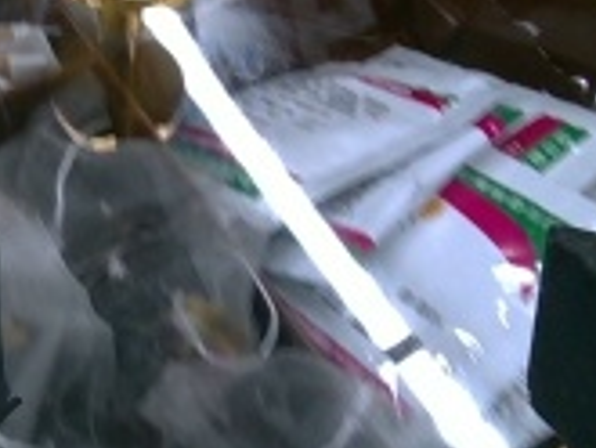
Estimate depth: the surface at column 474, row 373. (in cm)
about 16.6 centimetres

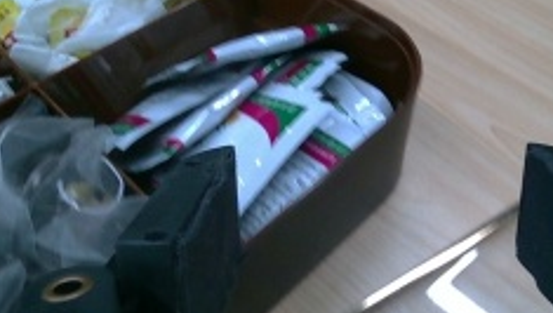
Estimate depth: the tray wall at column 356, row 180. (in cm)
about 19.7 centimetres

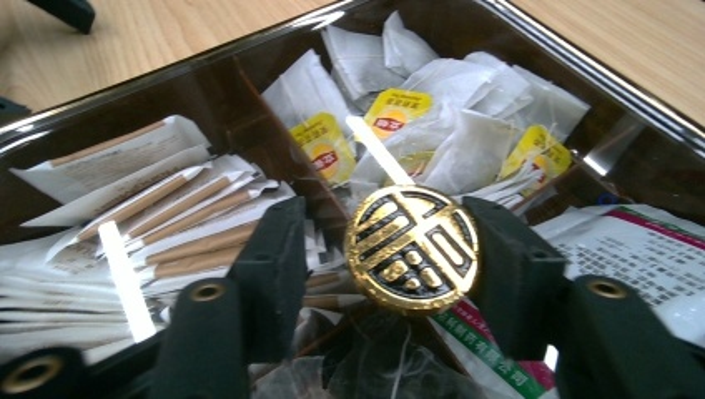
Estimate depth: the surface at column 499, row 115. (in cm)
about 16.2 centimetres

